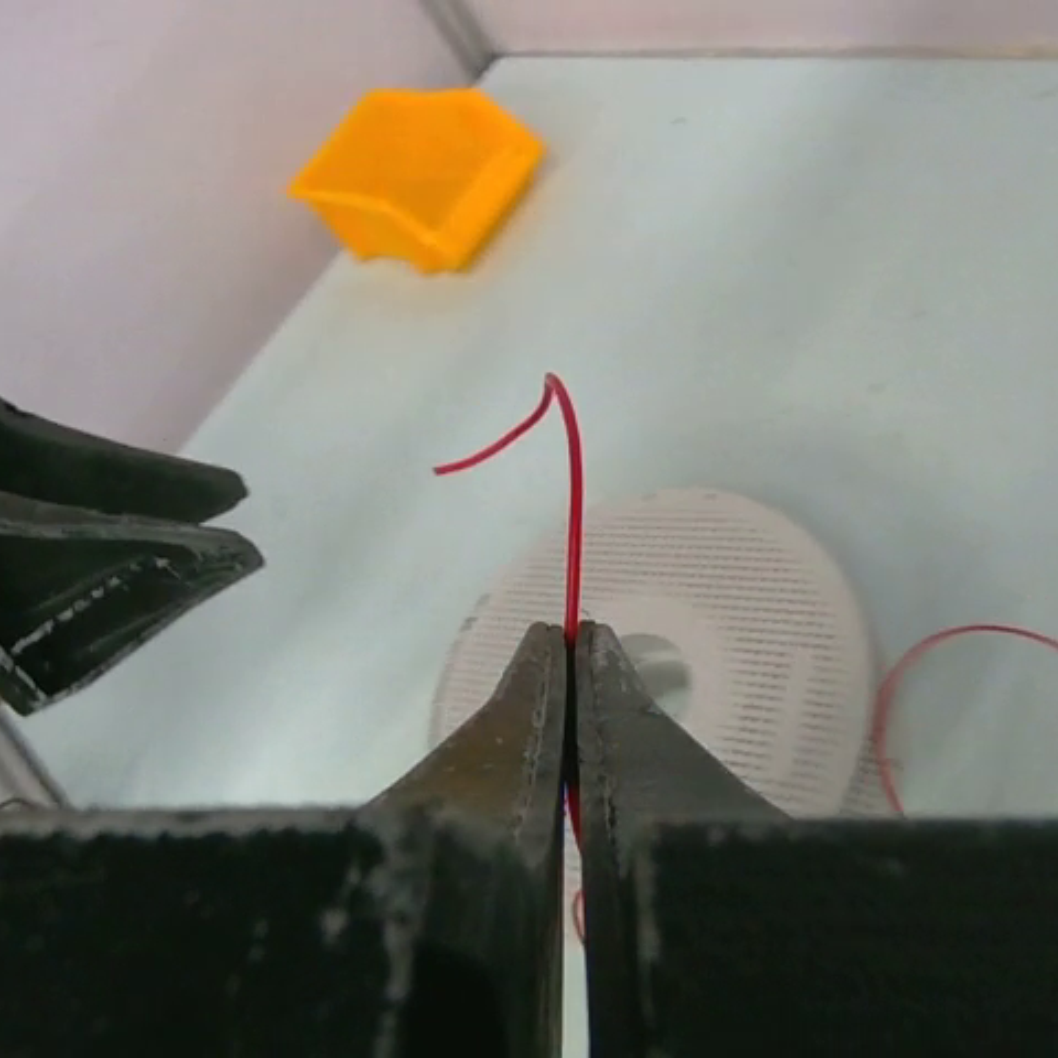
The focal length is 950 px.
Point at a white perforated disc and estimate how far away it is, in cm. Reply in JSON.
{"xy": [715, 583], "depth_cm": 40.2}
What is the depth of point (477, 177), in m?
0.74
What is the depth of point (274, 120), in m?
0.81
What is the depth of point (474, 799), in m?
0.08
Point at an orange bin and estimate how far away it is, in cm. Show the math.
Location: (415, 177)
Opposite edges: (355, 253), (486, 94)
Size in the image = sqrt((486 - 355)^2 + (253 - 94)^2) = 206 px
True size: about 16.5 cm
Distance = focal length * true size / size in the image = 950 * 16.5 / 206 = 76.1 cm
